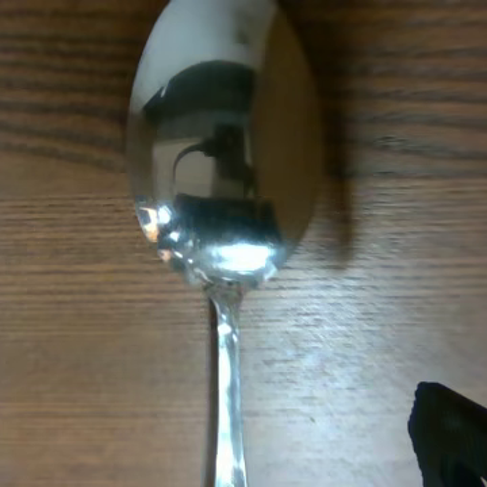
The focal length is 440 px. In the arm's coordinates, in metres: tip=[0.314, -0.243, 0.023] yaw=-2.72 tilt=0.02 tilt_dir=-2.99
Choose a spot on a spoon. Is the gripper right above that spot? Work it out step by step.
Spoon: at (225, 140)
Going straight down, the gripper lands at: (194, 319)
Error right in the image ≈ 0.006 m
Error up in the image ≈ 0.054 m
Image right, in the arm's axes = (cos(yaw), sin(yaw)) = (cos(-2.72), sin(-2.72)) = (-0.912, -0.409)
Image up, in the arm's axes = (-sin(yaw), cos(yaw)) = (0.409, -0.912)
Move = error right · image right + error up · image up = 0.006 · (-0.912, -0.409) + 0.054 · (0.409, -0.912) = (0.017, -0.052) m
New position = tip + move = (0.314, -0.243) + (0.017, -0.052) = (0.331, -0.295) m
Distance to move = √(0.017² + (-0.052)²) = 0.055 m
Lined up (within 0.02 m)? 0.055 ≥ 0.02, so no
